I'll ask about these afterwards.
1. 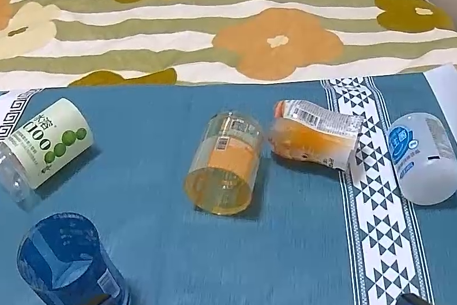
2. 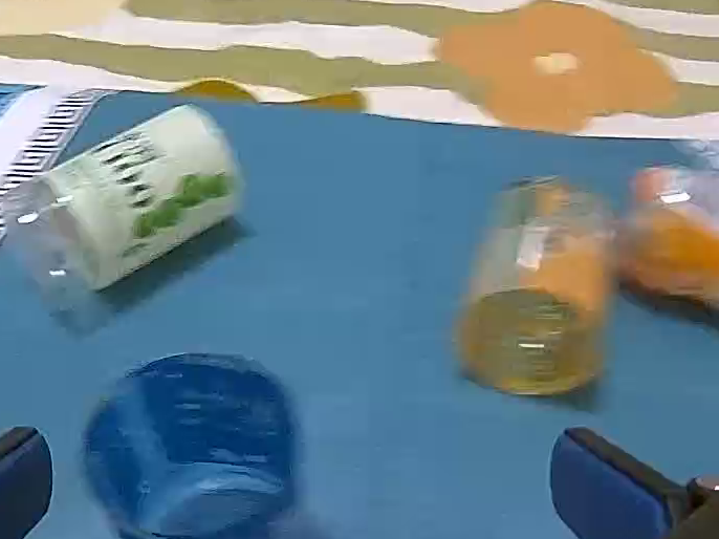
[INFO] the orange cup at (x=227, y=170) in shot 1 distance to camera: 35 cm
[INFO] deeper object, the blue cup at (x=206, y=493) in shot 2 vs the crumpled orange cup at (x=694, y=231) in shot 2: The crumpled orange cup
